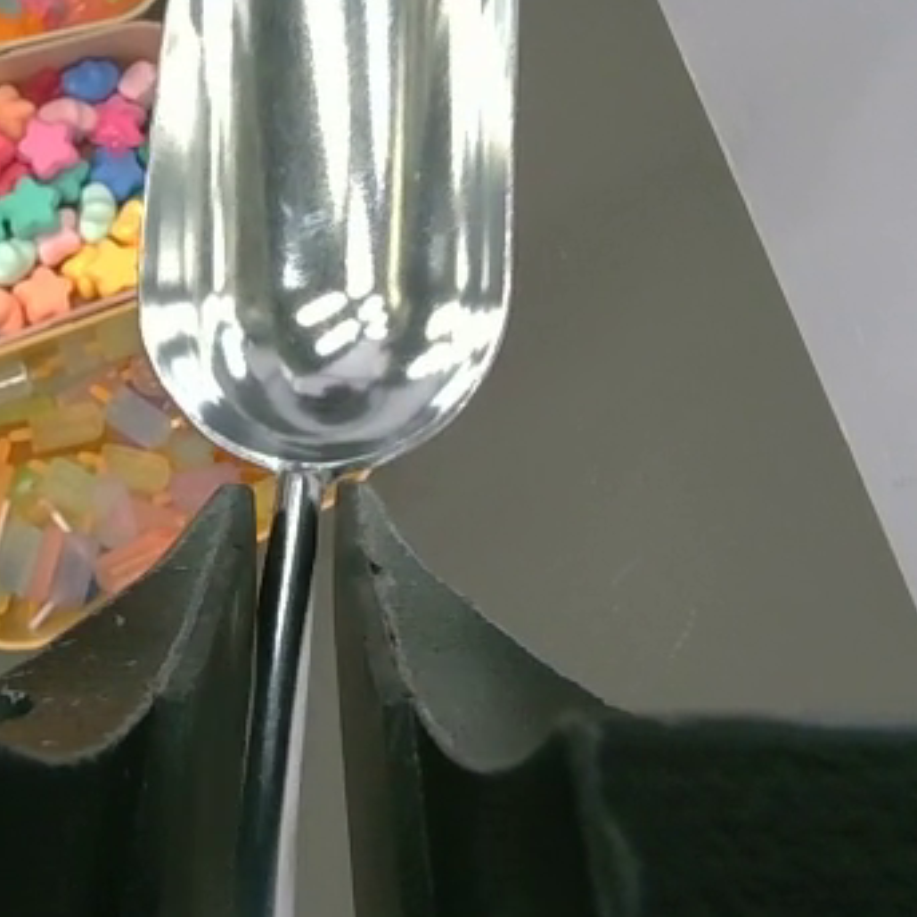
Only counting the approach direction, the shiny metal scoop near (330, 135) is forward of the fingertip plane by 50 millimetres.
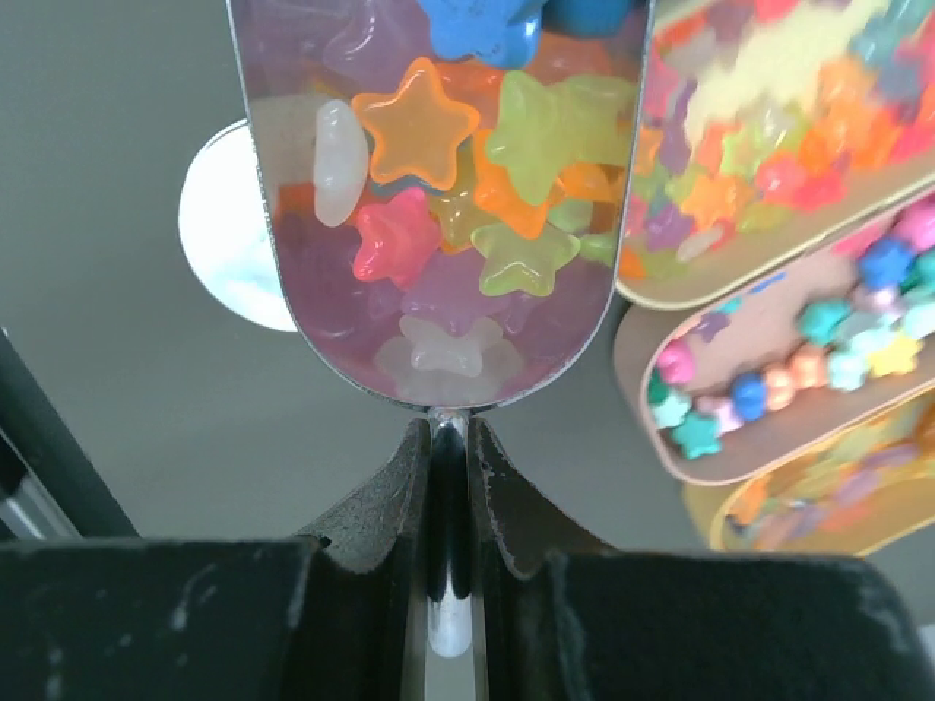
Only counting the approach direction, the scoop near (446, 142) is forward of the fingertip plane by 7 millimetres.
